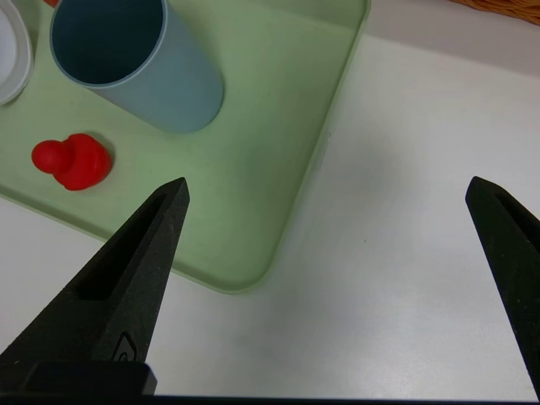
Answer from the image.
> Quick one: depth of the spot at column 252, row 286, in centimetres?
27.5 cm
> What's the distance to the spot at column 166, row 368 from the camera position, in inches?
11.2 in
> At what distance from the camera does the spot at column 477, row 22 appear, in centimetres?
26.6 cm
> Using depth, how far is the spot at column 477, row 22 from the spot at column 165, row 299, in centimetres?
32.2 cm
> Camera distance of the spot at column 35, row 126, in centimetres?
33.8 cm
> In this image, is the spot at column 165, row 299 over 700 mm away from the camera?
no
